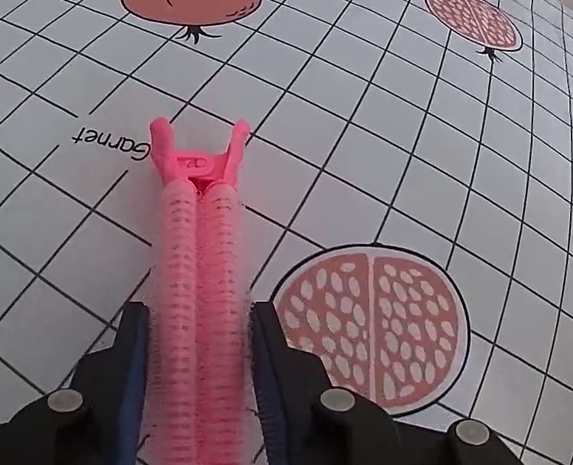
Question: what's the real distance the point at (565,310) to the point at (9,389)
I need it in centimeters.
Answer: Approx. 20.6 centimeters

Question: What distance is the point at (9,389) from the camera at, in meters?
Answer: Approx. 0.110 meters

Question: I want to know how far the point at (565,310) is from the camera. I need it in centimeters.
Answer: Approx. 16.4 centimeters

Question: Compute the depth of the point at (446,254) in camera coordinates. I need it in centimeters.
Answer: Approx. 16.3 centimeters

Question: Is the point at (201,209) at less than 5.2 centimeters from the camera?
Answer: No

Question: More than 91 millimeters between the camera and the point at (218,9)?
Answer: Yes

